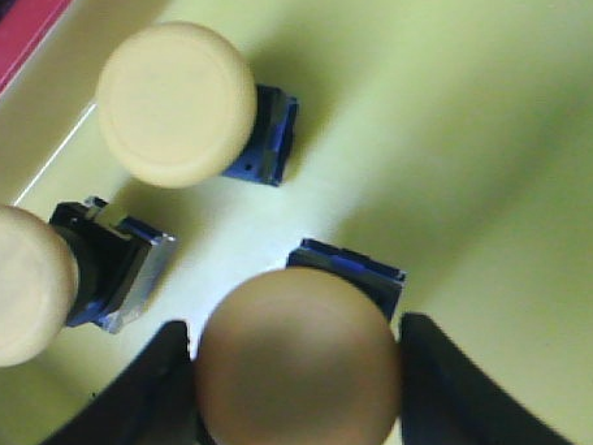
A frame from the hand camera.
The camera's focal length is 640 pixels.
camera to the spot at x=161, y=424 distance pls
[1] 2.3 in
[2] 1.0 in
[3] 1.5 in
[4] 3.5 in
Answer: [4] 3.5 in
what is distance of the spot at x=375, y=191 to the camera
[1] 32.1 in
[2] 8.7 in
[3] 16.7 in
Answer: [2] 8.7 in
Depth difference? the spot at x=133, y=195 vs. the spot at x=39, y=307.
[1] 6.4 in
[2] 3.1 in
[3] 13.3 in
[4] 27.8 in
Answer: [2] 3.1 in
